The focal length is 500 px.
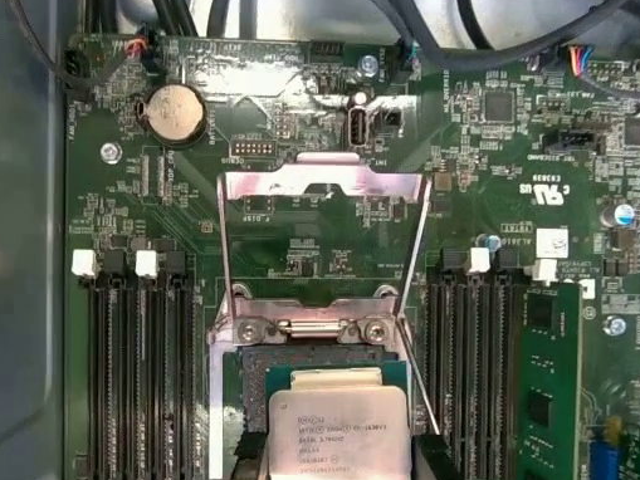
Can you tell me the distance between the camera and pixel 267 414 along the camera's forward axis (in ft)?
0.505

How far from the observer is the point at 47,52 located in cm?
17.1

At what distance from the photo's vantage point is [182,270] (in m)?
0.169

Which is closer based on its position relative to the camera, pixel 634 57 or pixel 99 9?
pixel 99 9

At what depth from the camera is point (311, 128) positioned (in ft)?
0.623

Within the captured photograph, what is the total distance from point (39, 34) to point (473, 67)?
5.97 inches

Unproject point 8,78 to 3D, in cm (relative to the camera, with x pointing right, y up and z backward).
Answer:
(-9.3, 4.8, -14.7)

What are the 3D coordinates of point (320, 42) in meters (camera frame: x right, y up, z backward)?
(0.000, 0.074, -0.188)

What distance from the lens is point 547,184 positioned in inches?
7.80

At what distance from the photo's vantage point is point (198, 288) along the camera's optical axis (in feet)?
0.600

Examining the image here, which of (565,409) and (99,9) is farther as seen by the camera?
(99,9)

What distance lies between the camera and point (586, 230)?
0.653 ft

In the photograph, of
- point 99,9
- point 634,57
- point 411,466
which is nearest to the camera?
point 411,466

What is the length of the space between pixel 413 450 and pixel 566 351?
62 mm

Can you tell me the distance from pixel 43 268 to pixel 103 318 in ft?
0.088

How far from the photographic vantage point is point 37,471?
0.529 ft

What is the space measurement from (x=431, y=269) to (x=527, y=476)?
0.274ft

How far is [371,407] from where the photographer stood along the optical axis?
0.154m

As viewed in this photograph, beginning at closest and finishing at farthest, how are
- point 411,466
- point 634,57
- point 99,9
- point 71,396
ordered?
point 411,466 → point 71,396 → point 99,9 → point 634,57

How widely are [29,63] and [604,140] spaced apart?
8.28 inches

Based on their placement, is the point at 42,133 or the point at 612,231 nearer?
the point at 42,133

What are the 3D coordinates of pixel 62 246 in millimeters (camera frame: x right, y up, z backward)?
(-94, -3, -179)

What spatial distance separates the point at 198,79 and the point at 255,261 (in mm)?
71
